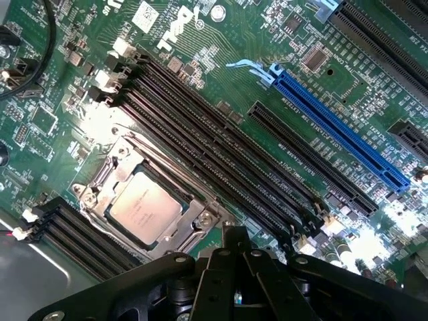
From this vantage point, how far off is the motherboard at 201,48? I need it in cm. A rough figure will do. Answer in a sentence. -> The distance between the lens and the motherboard at 201,48 is 15 cm.
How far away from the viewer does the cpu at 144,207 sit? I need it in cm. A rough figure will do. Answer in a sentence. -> The cpu at 144,207 sits 18 cm from the camera.
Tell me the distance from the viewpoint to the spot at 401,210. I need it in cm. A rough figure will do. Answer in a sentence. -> The camera is separated from the spot at 401,210 by 15 cm.
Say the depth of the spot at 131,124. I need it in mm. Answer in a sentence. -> The depth of the spot at 131,124 is 170 mm.
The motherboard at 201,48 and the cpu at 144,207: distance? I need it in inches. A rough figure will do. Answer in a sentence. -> From the motherboard at 201,48 to the cpu at 144,207 it is 4 in.
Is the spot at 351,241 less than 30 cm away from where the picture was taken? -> yes
